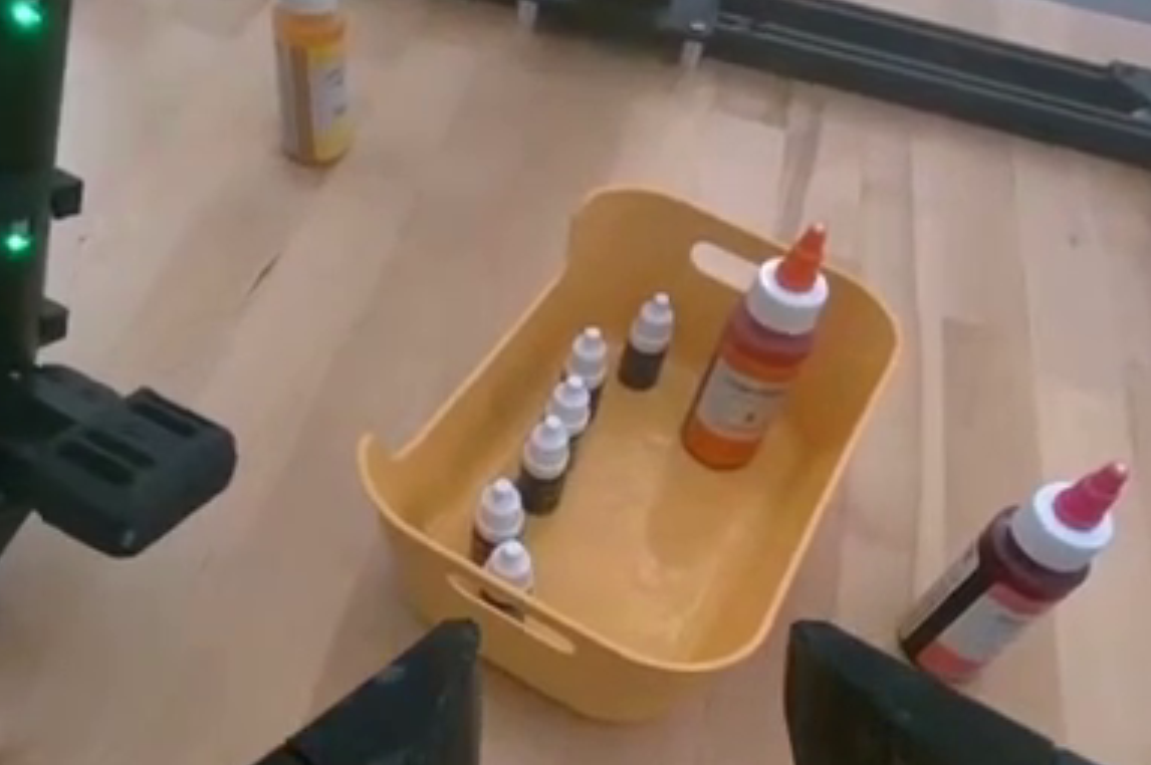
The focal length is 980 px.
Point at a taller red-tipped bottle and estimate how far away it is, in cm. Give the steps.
Pixel: (757, 347)
Edge pixels: (725, 331), (803, 364)
Size in the image = √((803 − 725)² + (364 − 331)²) = 85 px
Real size ≈ 3.2 cm
Distance = focal length × real size / size in the image = 980 × 3.2 / 85 = 36.9 cm
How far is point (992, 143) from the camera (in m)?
0.615
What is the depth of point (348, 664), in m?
0.361
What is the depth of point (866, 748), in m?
0.083
